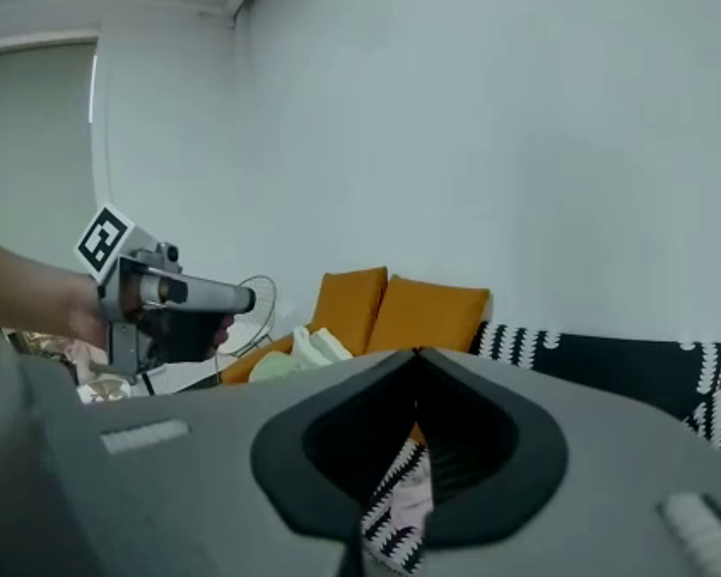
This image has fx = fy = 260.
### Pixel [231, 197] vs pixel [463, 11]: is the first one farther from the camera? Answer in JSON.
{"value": true}

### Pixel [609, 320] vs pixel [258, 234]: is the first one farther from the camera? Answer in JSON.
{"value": false}

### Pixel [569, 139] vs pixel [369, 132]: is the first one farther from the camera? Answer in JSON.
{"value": false}

